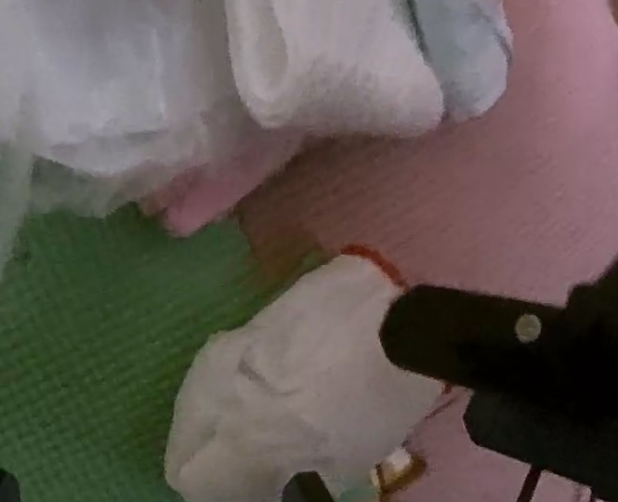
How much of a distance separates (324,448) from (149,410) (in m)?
0.05

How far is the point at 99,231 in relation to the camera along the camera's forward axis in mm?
126

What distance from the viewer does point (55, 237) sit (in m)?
0.12

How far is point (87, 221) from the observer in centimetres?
12.4

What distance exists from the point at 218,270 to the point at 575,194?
0.15 m

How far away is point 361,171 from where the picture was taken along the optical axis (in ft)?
0.52

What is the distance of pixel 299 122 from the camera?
11.1 cm

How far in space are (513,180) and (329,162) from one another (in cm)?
7.4

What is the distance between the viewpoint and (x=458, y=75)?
0.492 feet

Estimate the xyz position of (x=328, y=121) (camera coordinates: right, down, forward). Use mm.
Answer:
(5, -27, 116)

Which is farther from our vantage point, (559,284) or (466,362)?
(559,284)

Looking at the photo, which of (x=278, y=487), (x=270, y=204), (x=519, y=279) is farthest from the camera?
(x=519, y=279)

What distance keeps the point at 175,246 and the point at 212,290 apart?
1.5 centimetres

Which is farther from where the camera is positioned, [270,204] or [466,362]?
[270,204]

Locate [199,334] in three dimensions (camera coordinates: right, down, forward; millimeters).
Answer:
(-27, 21, 139)

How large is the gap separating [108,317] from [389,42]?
9.1 centimetres

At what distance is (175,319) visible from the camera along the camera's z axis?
0.445 feet

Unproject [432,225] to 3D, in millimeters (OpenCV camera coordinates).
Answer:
(38, -8, 171)

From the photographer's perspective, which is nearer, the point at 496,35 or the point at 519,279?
the point at 496,35

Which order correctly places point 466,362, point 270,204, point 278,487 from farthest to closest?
point 270,204, point 278,487, point 466,362

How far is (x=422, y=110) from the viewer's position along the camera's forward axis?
14.0cm

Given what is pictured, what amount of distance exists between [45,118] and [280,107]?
4.0 centimetres

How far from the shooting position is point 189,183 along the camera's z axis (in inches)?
4.74
